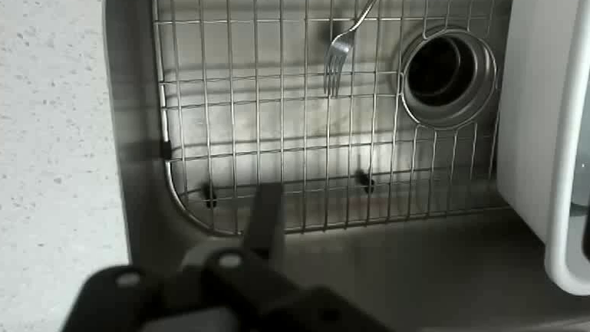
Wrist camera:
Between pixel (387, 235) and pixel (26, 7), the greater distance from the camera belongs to pixel (387, 235).
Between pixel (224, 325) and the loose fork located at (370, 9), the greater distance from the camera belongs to the loose fork located at (370, 9).
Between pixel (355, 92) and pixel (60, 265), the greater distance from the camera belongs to pixel (355, 92).
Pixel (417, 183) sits 723 millimeters from the camera.
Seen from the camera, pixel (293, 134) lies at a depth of 653 millimeters.
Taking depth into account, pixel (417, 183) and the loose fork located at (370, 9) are 237 millimeters apart.
